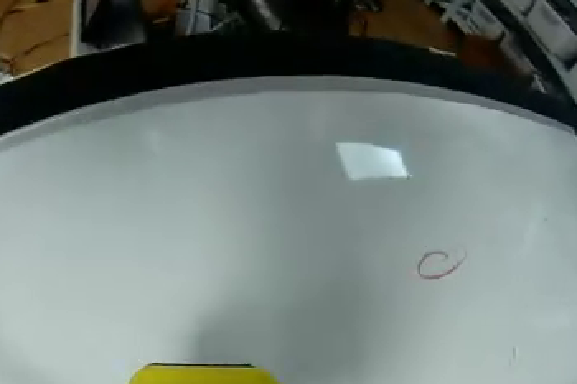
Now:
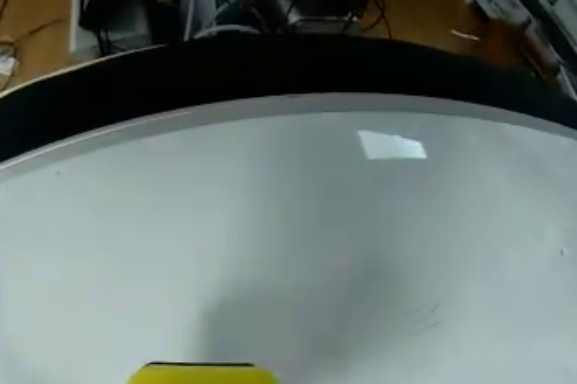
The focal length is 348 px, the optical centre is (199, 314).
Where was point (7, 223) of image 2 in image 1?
[51, 171]
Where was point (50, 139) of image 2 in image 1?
[95, 101]
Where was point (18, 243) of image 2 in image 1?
[63, 188]
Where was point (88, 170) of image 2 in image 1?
[135, 126]
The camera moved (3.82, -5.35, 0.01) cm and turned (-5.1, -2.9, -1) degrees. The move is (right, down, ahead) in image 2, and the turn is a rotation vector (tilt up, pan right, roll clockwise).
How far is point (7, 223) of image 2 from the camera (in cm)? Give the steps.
Same point in image 1: (51, 171)
Lens distortion: too large to triangulate
Depth by eye ≈ 19.3 cm
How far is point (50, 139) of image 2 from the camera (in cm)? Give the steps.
Same point in image 1: (95, 101)
Lens distortion: too large to triangulate
Depth by eye ≈ 19.4 cm
